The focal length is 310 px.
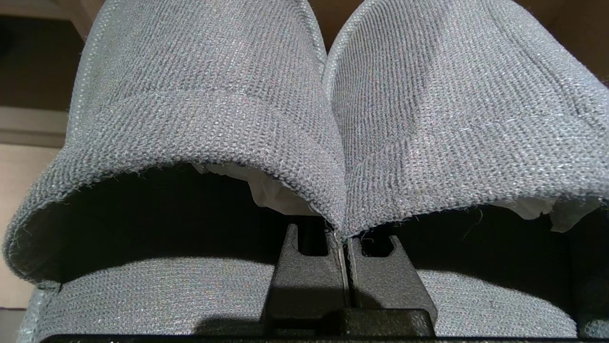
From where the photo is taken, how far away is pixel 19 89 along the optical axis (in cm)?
85.4

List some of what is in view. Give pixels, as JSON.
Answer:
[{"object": "slippers", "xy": [305, 109]}]

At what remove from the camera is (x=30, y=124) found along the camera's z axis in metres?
0.804

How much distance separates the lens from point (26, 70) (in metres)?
0.885

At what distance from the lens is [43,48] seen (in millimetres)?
928

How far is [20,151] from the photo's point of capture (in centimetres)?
84.6

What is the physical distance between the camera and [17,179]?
0.809 m

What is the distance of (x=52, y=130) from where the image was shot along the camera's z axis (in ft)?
2.636

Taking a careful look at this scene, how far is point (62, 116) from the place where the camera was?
2.660 ft
